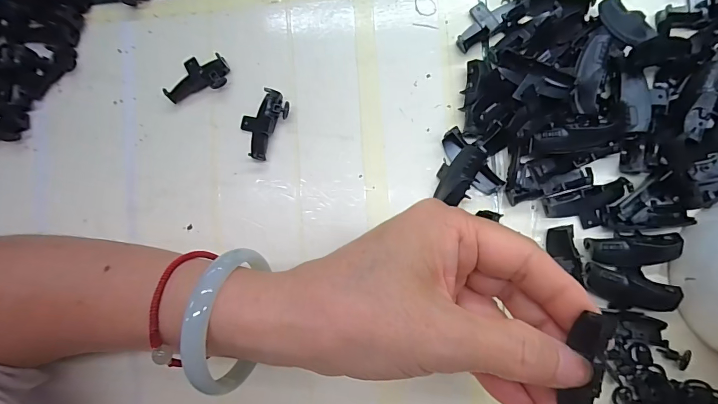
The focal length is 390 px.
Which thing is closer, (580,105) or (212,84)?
(580,105)

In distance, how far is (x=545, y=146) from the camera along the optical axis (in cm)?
20.7

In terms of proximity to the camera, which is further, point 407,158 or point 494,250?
point 407,158

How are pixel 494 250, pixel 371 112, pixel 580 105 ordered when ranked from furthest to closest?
1. pixel 371 112
2. pixel 580 105
3. pixel 494 250

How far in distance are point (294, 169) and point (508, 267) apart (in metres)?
0.132

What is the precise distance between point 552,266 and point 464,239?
1.42 inches

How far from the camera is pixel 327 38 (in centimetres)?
24.0

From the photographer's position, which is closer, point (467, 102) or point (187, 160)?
point (467, 102)

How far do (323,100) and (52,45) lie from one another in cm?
18.5

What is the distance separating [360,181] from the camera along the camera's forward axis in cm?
23.0

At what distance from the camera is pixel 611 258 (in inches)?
8.07

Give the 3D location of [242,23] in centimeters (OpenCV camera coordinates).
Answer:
(-7.4, -11.4, 24.6)

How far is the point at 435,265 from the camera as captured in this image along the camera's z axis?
0.147 meters

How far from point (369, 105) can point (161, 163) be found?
0.135 meters

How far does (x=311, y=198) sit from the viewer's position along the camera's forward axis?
231mm

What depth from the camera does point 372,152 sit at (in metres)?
0.231

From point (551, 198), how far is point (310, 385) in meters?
0.164

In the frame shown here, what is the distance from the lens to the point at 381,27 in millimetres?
238

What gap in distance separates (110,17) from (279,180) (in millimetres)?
167

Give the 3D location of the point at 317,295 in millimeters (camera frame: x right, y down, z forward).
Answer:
(-15, 33, 141)

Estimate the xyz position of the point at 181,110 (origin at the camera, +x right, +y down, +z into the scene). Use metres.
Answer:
(-0.112, -0.058, 0.245)

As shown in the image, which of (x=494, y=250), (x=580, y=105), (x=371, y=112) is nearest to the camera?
(x=494, y=250)

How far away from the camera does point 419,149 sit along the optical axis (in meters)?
0.229
